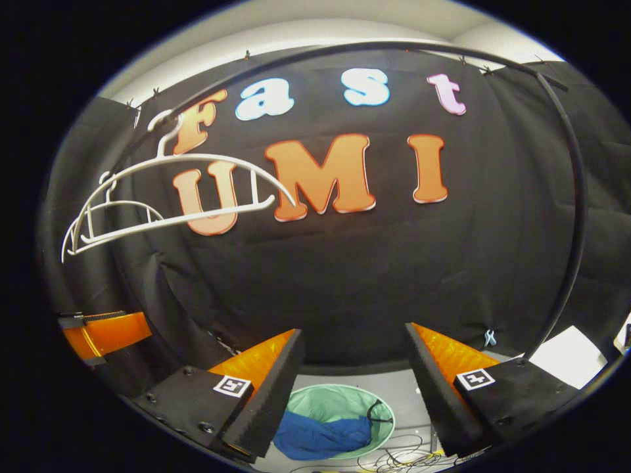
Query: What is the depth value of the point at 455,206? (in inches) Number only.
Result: 27.9
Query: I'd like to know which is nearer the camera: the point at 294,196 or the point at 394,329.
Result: point at 294,196
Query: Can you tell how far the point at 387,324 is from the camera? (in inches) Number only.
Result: 33.6
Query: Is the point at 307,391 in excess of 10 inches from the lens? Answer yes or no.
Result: yes
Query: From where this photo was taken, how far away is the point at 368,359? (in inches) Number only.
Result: 37.1
